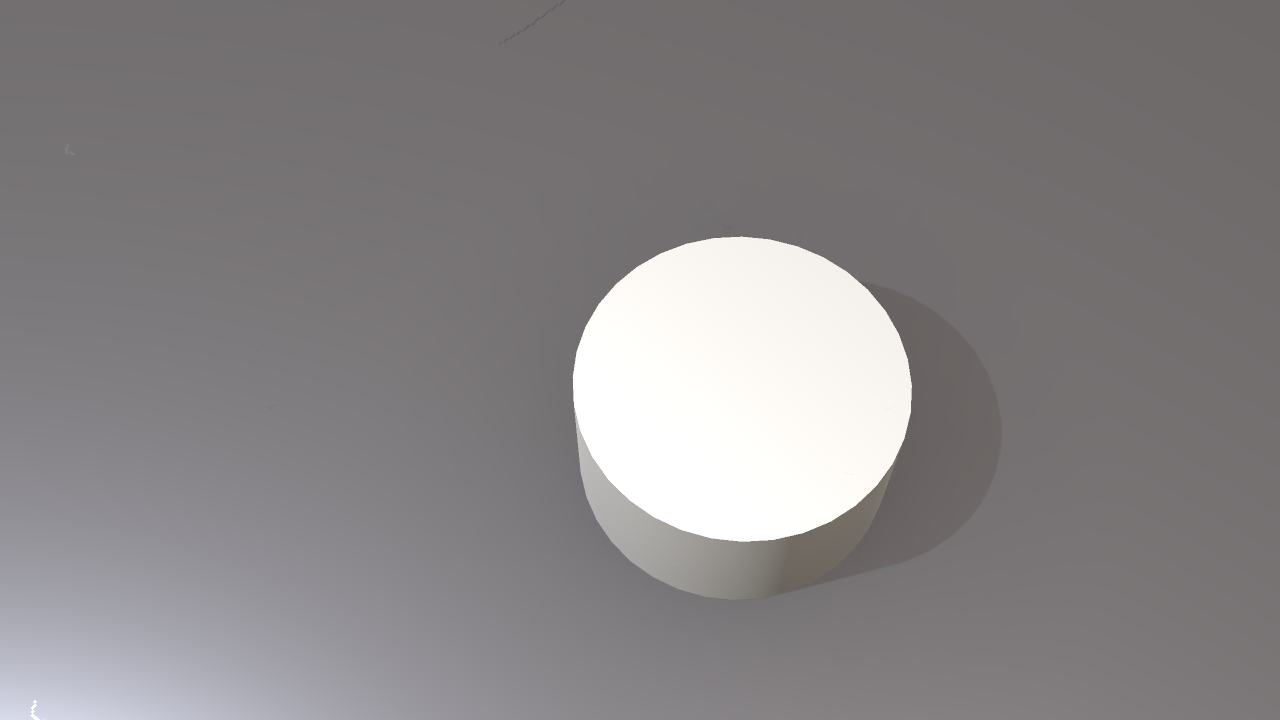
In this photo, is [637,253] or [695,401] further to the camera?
[637,253]

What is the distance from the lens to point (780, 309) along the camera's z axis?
0.24m

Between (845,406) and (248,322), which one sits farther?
(248,322)

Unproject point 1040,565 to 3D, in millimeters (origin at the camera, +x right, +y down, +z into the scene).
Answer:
(66, 34, 252)

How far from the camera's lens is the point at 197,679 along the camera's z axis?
244mm

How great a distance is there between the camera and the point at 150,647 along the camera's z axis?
9.72 inches

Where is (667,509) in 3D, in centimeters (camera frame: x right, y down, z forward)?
(0.4, 2.2, 22.8)

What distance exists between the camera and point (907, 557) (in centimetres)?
25.3

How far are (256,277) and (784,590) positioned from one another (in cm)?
11.1

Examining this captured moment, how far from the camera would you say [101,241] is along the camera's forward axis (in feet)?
0.92

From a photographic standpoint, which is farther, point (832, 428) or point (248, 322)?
point (248, 322)

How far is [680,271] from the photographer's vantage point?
0.808ft

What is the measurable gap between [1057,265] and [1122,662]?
74 mm

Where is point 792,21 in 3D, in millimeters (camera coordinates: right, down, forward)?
(30, -67, 304)

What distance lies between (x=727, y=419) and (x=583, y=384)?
23 millimetres

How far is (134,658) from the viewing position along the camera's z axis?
24.6cm

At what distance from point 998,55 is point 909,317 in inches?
2.45

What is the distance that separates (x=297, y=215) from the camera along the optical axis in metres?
0.28

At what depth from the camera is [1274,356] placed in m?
0.27

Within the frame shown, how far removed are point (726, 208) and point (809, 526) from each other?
7.9 cm

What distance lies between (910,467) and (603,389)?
5.9cm
